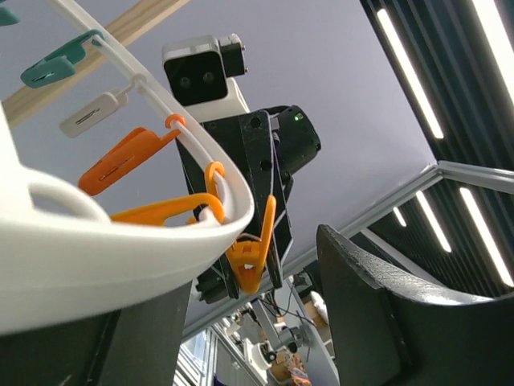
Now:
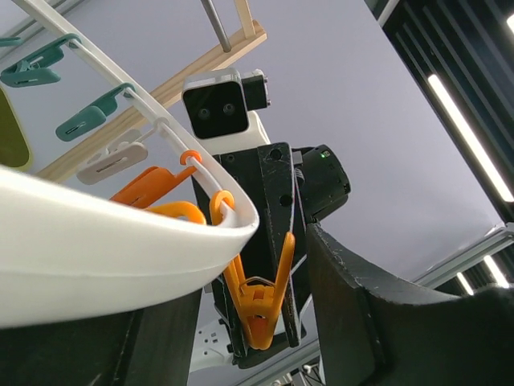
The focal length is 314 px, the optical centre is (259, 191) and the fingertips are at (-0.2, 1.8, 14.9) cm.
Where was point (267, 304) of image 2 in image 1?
[254, 255]
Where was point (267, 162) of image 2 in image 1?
[247, 129]
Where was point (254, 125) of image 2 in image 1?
[233, 91]
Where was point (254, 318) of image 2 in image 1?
[244, 269]
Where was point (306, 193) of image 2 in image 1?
[282, 154]
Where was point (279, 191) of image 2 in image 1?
[259, 157]
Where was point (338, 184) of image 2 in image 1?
[310, 145]
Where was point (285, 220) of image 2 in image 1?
[266, 184]
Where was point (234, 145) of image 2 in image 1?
[215, 112]
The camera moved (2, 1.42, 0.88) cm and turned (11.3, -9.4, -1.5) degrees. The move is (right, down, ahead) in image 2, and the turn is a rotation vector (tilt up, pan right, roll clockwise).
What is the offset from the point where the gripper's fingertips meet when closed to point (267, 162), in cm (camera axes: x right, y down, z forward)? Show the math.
In image 1: (247, 129)
Lens distortion: small
Without the rotation = (247, 129) rotated by (-11.3, 9.4, 1.5) degrees = (299, 192)
Parallax in x = 299 − 267 = 32 px
Pixels from centre = 299 − 259 = 40 px
Depth = (focal length × move right − pixels from centre × move ahead) / parallax = (314 × 2 − 40 × 0.88) / 32 = (628 − 35.2) / 32 = 592.8 / 32 = 18.5 cm
Right of the camera = (x − centre x) × depth / focal length = (267 − 259) × 18.5 / 314 = 0.5 cm
Down from the camera = (y − centre y) × depth / focal length = (162 − 191) × 18.5 / 314 = -1.7 cm
From the fingertips = (right, down, depth) − fingertips = (0.5, -1.7, 18.5) − (-0.2, 1.8, 14.9) = (0.7, -3.5, 3.6) cm
Would closing now pinch that exact spot? no
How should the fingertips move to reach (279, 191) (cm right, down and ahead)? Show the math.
In image 1: (259, 157)
Lens distortion: small
Without the rotation = (259, 157) rotated by (-11.3, 9.4, 1.5) degrees = (311, 220)
Parallax in x = 311 − 279 = 32 px
Pixels from centre = 311 − 259 = 52 px
Depth = (focal length × move right − pixels from centre × move ahead) / parallax = (314 × 2 − 52 × 0.88) / 32 = (628 − 45.76) / 32 = 582.24 / 32 = 18.2 cm
Right of the camera = (x − centre x) × depth / focal length = (279 − 259) × 18.2 / 314 = 1.2 cm
Down from the camera = (y − centre y) × depth / focal length = (191 − 191) × 18.2 / 314 = 0.0 cm
From the fingertips = (right, down, depth) − fingertips = (1.2, 0.0, 18.2) − (-0.2, 1.8, 14.9) = (1.4, -1.8, 3.3) cm
Would closing now pinch that exact spot? no
